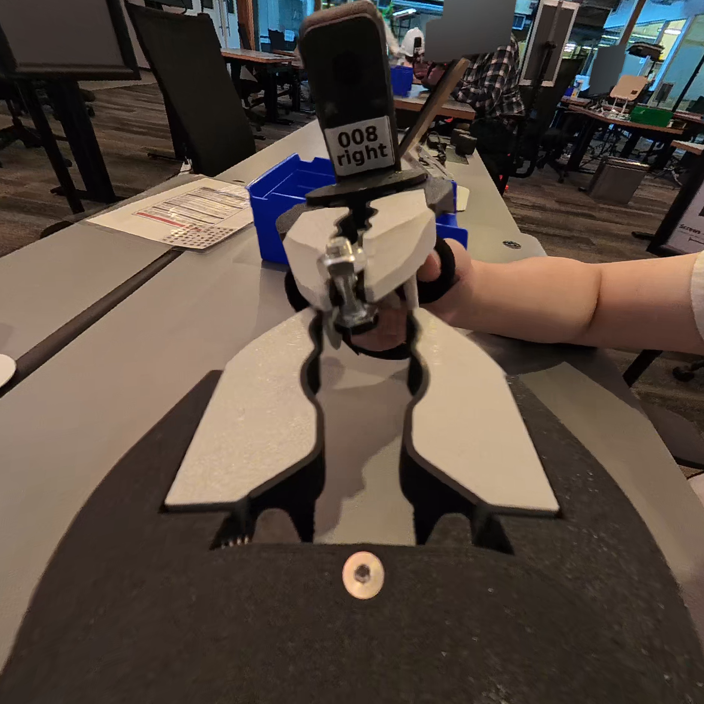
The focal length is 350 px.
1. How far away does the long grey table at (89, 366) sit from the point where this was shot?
324 mm
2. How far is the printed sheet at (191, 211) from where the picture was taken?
592 mm
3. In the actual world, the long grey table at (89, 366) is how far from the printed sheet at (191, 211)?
373 mm
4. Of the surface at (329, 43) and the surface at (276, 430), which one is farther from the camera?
the surface at (329, 43)
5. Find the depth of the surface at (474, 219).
822 mm
